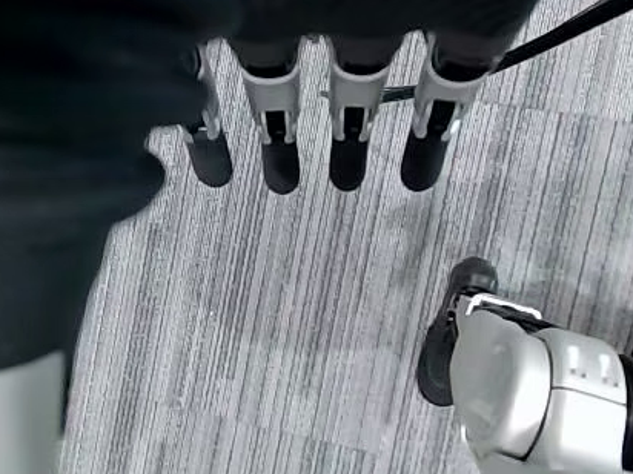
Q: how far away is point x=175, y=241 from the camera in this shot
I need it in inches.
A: About 24.3 inches.
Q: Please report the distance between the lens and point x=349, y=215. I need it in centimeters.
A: About 60.4 centimeters.
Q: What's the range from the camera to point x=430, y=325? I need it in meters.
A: About 0.583 meters.
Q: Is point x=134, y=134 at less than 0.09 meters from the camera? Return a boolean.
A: True
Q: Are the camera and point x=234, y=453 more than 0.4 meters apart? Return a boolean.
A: True
